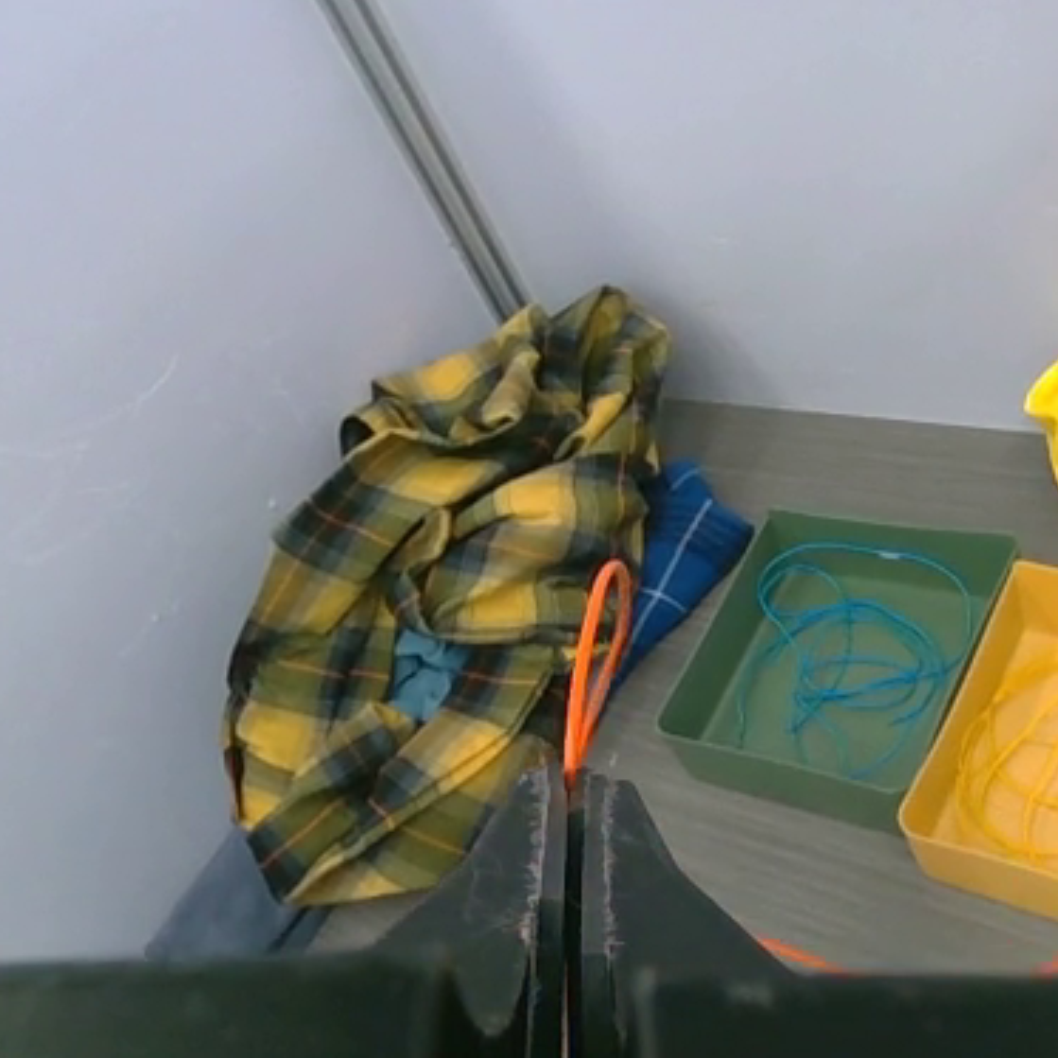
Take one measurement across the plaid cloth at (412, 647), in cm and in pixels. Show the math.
Physical size ≈ 50.4 cm
Edge pixels: (302, 900), (560, 313)
Size in pixels = √((560 − 302)² + (900 − 313)²) = 641 px
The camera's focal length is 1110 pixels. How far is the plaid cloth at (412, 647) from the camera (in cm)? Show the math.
Distance from the camera = focal length × physical size / size in pixels = 1110 × 50.4 / 641 = 87.3 cm
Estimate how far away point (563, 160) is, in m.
0.872
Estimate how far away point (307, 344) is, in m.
0.898
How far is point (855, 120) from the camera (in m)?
0.709
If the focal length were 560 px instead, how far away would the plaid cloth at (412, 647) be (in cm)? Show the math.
Distance from the camera = focal length × physical size / size in pixels = 560 × 50.4 / 641 = 44.0 cm
